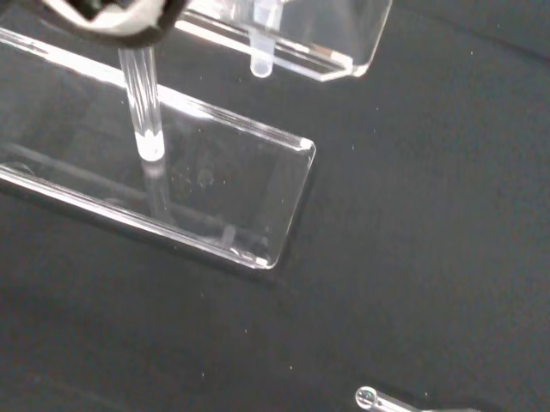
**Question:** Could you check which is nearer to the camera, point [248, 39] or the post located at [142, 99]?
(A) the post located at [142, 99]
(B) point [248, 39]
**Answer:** (B) point [248, 39]

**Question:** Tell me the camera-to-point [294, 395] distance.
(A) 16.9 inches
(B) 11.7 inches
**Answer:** (B) 11.7 inches

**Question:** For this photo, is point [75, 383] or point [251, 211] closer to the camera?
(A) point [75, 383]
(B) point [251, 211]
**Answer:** (A) point [75, 383]

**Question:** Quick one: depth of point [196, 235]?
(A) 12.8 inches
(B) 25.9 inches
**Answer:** (A) 12.8 inches

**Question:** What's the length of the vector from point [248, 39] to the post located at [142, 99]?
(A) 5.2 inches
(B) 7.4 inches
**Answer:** (A) 5.2 inches

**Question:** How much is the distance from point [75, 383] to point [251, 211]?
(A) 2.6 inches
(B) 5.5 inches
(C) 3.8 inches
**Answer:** (B) 5.5 inches

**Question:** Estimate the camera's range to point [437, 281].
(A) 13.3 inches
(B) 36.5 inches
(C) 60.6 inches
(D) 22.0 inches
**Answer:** (A) 13.3 inches

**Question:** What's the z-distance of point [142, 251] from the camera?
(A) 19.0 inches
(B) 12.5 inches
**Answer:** (B) 12.5 inches

